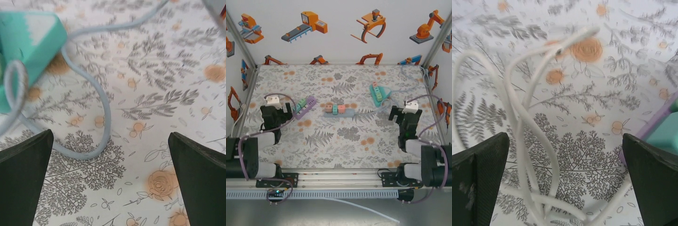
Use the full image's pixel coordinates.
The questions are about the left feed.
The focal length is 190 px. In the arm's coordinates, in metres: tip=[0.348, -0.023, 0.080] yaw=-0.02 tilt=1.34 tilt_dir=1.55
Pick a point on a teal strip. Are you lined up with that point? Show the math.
Teal strip: pixel (26, 38)
Spot straight below the gripper: (110, 156)
Gap right in the picture ≈ -0.101 m
Gap up in the picture ≈ 0.125 m
Picture right, in the arm's axes = (cos(yaw), sin(yaw)) = (cos(-0.02), sin(-0.02)) = (1.000, -0.020)
Picture up, in the arm's axes = (-sin(yaw), cos(yaw)) = (0.020, 1.000)
Move = gap right · picture right + gap up · picture up = -0.101 · (1.000, -0.020) + 0.125 · (0.020, 1.000) = (-0.099, 0.127) m
New position = tip + move = (0.348, -0.023) + (-0.099, 0.127) = (0.249, 0.104) m
Distance to move = √((-0.099)² + 0.127²) = 0.161 m
Lined up (within 0.02 m)? 0.161 ≥ 0.02, so no
